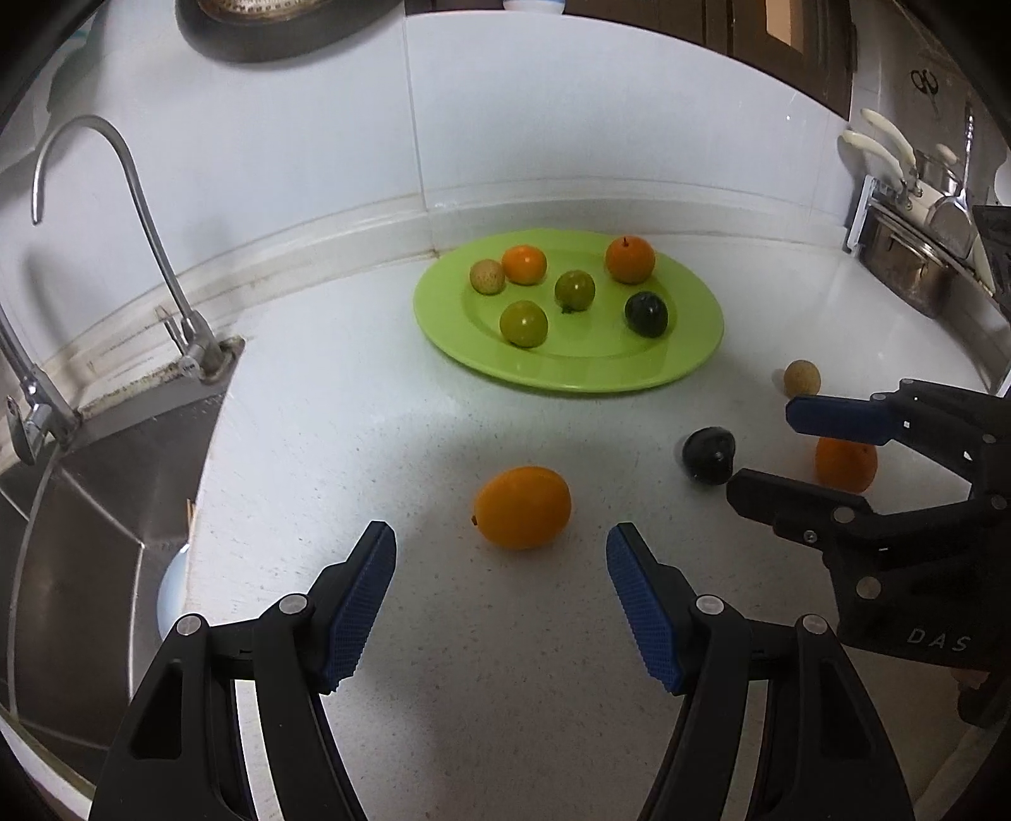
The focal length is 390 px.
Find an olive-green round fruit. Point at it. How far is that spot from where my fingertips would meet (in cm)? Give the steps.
Where the fingertips would meet: at (499, 529), depth ~ 13.1 cm
Olive-green round fruit: at (521, 323), depth ~ 22.0 cm
Forward = object depth - fingertip depth = 22.0 - 13.1 = 8.9 cm
Right of the fingertips ~ 1.2 cm
Down from the fingertips ~ -9.5 cm
Total distance = sqrt(forward**2 + right**2 + down**2) = sqrt(8.9**2 + 1.2**2 + (-9.5)**2) = 13.1 cm
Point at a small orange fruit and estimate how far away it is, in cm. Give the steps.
Pixel: (524, 506)
Opposite edges: (474, 508), (570, 508)
Apparent size = 570 - 474 = 96 px
True size ~ 3.7 cm
Distance = focal length * true size / apparent size = 390 * 3.7 / 96 = 15.0 cm
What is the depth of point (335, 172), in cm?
26.9
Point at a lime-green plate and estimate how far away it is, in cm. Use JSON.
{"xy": [591, 352], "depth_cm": 23.0}
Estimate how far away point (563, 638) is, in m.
0.129
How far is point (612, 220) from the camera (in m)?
0.360
